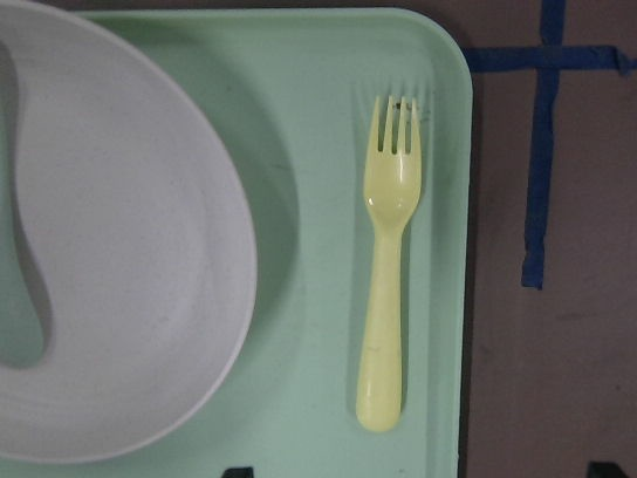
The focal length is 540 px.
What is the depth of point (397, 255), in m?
0.25
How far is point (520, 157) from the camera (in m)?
0.24
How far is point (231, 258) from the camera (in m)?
0.24
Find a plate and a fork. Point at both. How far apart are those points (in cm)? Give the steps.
Plate: pixel (136, 223), depth ≈ 24.6 cm
Fork: pixel (394, 164), depth ≈ 23.8 cm
Difference across the image ≈ 11.9 cm
Depth difference = 24.6 − 23.8 = 0.8 cm
Distance = √(difference across the image² + depth difference²) = √(11.9² + 0.8²) = 11.9 cm
